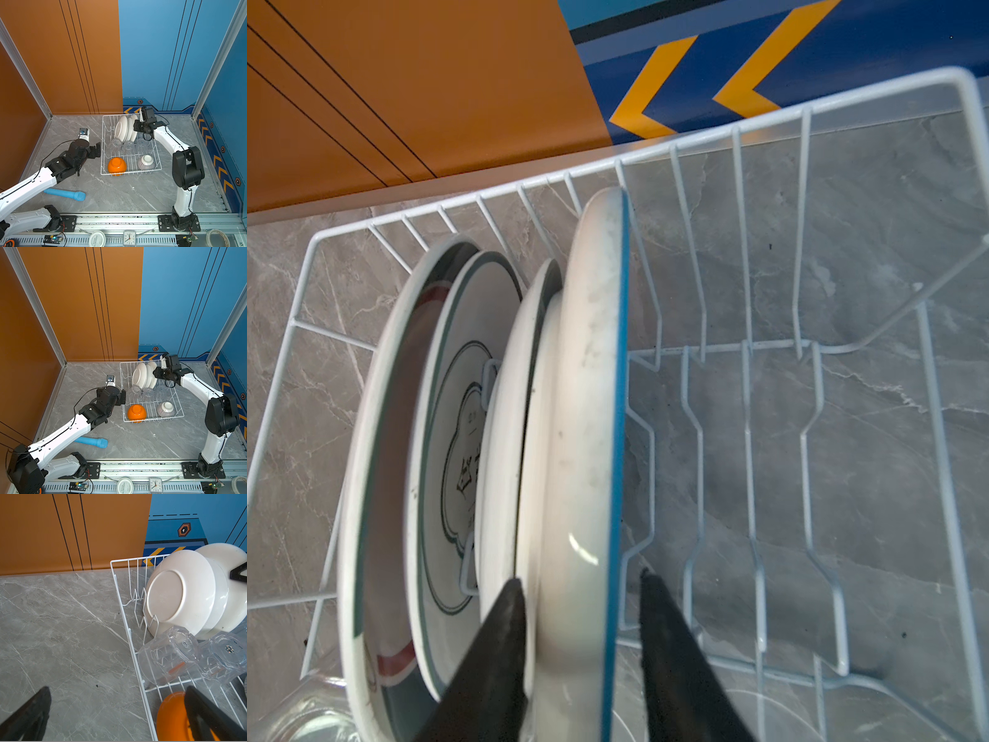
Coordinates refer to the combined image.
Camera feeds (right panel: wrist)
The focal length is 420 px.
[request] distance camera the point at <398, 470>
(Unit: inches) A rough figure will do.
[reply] 4 inches
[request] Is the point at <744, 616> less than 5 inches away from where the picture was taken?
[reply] no
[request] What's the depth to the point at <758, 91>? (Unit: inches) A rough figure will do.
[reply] 12 inches
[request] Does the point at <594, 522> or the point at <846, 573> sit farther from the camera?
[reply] the point at <846, 573>
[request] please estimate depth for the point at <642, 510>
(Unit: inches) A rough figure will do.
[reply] 10 inches
